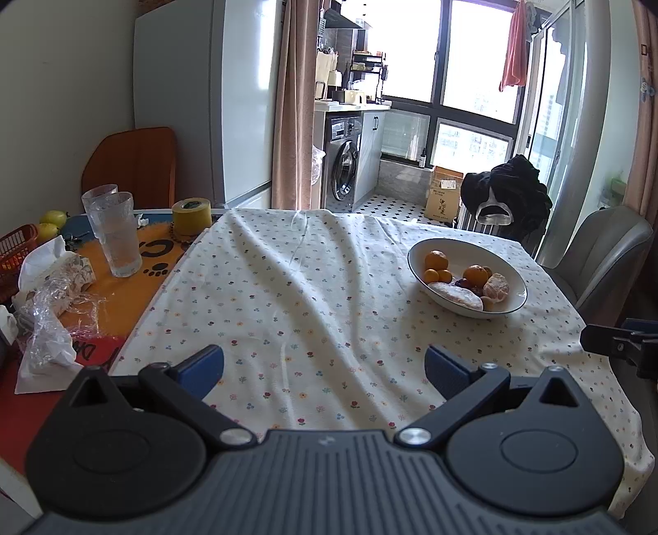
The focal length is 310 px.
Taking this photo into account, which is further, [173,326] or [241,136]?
[241,136]

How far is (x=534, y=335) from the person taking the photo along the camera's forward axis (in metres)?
0.383

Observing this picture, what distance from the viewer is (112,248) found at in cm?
39.4

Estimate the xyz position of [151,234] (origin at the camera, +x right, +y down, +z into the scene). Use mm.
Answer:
(-359, -83, 554)

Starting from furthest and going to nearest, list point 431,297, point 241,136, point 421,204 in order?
1. point 421,204
2. point 241,136
3. point 431,297

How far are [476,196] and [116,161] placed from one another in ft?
5.106

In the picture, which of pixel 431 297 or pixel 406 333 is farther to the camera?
pixel 431 297

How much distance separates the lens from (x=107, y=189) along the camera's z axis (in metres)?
0.525

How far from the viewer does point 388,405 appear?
289 millimetres

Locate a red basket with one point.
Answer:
[15,255]

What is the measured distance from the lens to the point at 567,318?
1.366 feet

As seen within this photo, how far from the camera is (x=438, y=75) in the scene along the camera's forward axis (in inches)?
88.30

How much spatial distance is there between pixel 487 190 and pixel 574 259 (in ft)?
1.738

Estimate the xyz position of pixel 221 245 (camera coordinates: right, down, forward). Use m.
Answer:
(-0.183, -0.051, 0.518)

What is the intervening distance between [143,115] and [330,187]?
124.1cm

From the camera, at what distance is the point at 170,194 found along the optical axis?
38.05 inches

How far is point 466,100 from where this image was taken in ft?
7.446

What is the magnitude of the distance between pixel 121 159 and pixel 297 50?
2.832 feet
